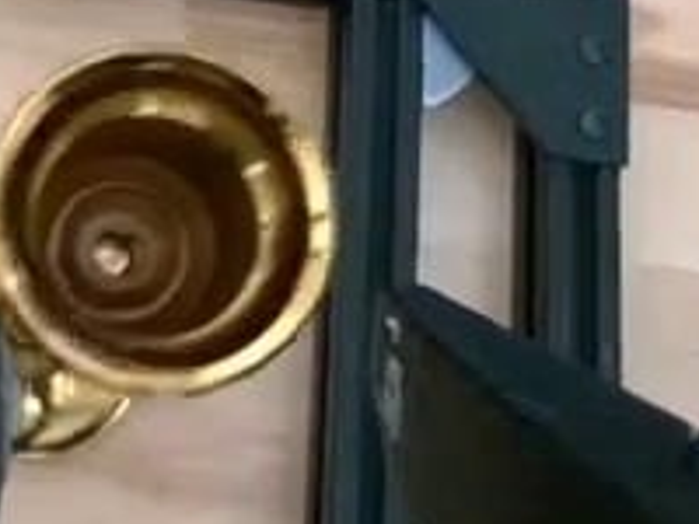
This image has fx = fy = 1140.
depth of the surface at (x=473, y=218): 12.7 inches
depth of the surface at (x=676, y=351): 13.4 inches
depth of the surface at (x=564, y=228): 12.5 inches
